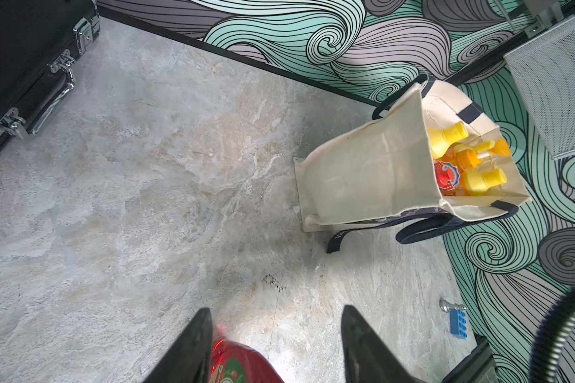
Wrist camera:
**Question:** How much approach distance remains between the fingertips and the black case seen at [26, 22]? I need it in mm.
**Answer:** around 245 mm

**Question:** What lateral offset do the fingertips have to make up to be aligned with the black case seen at [26, 22]? I need it in mm.
**Answer:** 283 mm to the left

**Question:** From the hand camera, give the black case seen at [26, 22]'s vertical offset from the gripper centerline. I need it in mm.
**Answer:** 128 mm up

